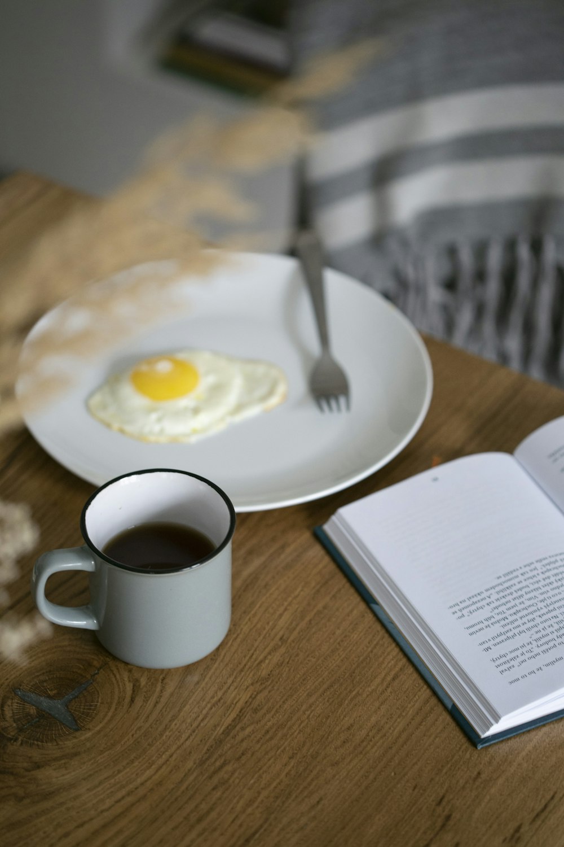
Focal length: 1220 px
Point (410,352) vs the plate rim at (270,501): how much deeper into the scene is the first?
11.5 centimeters

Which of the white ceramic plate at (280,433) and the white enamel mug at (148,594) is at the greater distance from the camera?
The white ceramic plate

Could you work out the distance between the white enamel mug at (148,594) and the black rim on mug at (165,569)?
1.6 centimeters

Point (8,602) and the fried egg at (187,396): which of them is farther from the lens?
The fried egg at (187,396)

